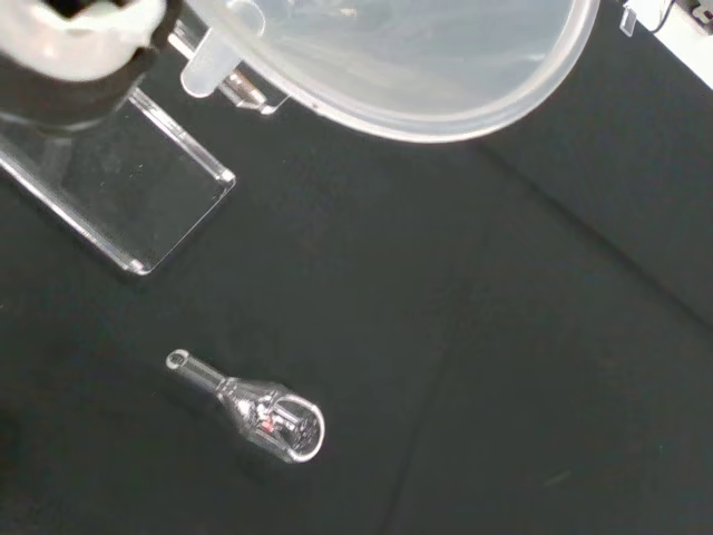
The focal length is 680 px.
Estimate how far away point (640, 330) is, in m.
0.635
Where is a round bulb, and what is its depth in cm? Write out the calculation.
Pixel: (262, 411)
Edges: (168, 354), (321, 446)
Apparent size = √((321 − 168)² + (446 − 354)²) = 179 px
Physical size ≈ 11.2 cm
Depth = focal length × physical size / apparent size = 680 × 11.2 / 179 = 42.5 cm
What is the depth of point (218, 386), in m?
0.414
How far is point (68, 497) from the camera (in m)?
0.357
